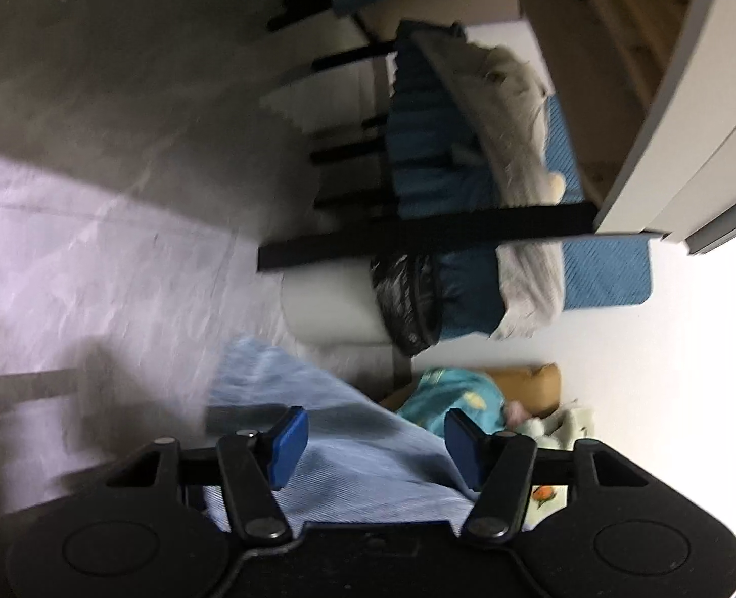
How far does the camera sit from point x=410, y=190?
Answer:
It's about 75.9 centimeters away.
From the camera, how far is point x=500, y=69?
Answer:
Looks like 61.4 centimeters.
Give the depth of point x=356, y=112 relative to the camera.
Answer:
Point x=356, y=112 sits about 110.7 centimeters away.
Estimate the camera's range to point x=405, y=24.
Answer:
I'd estimate 71.8 centimeters.
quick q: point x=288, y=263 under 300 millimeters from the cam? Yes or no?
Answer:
no
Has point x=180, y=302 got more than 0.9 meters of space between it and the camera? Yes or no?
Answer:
no
